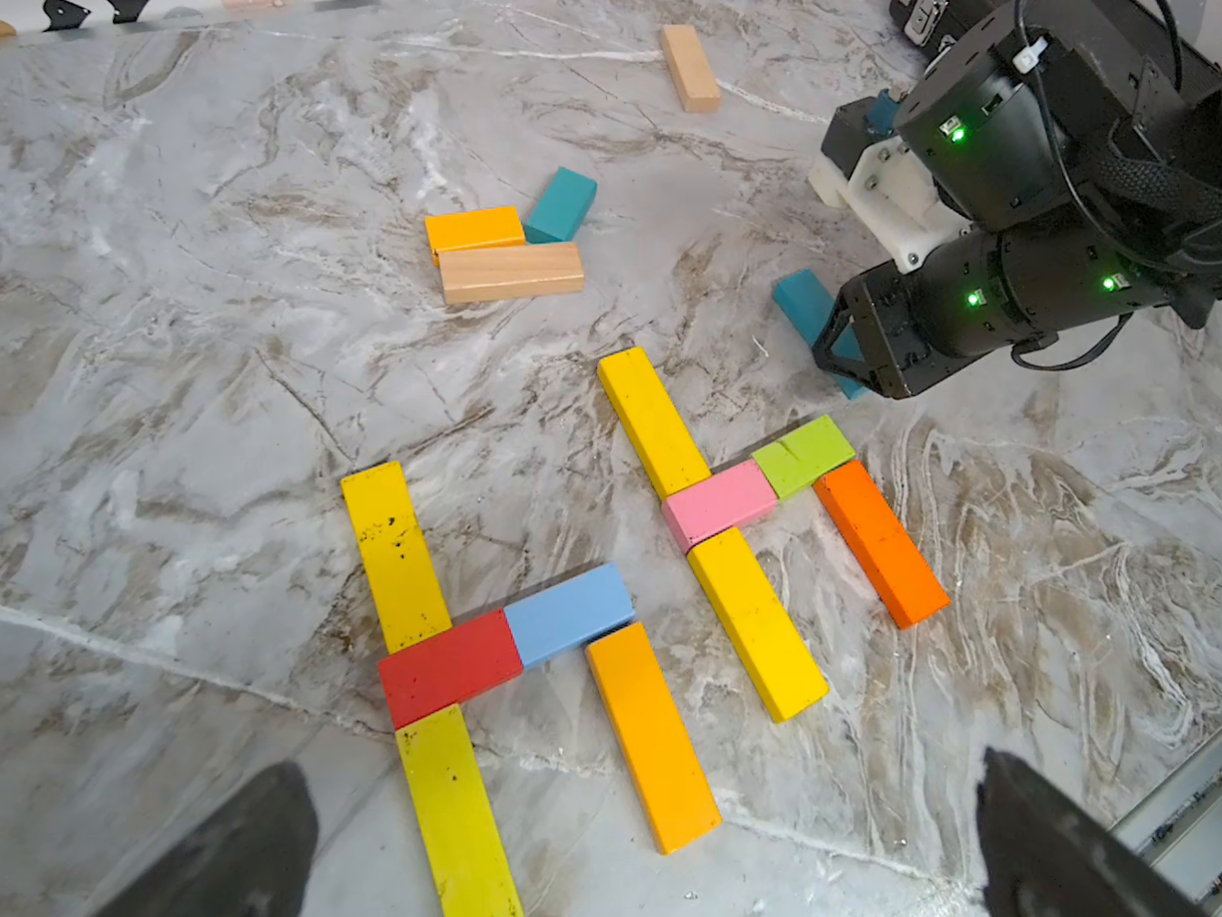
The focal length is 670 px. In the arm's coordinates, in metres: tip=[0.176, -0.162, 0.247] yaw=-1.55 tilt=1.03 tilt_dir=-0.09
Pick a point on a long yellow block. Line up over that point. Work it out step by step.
Long yellow block: at (650, 421)
Where the gripper would land: (541, 832)
Offset right in the image ≈ 0.046 m
Offset up in the image ≈ 0.191 m
Image right, in the arm's axes = (cos(yaw), sin(yaw)) = (cos(-1.55), sin(-1.55)) = (0.021, -1.000)
Image up, in the arm's axes = (-sin(yaw), cos(yaw)) = (1.000, 0.021)
Move = offset right × image right + offset up × image up = 0.046 × (0.021, -1.000) + 0.191 × (1.000, 0.021) = (0.192, -0.042) m
New position = tip + move = (0.176, -0.162) + (0.192, -0.042) = (0.368, -0.204) m
Length of the move = √(0.192² + (-0.042)²) = 0.197 m
Lined up already (within 0.02 m)? 0.197 ≥ 0.02, so no
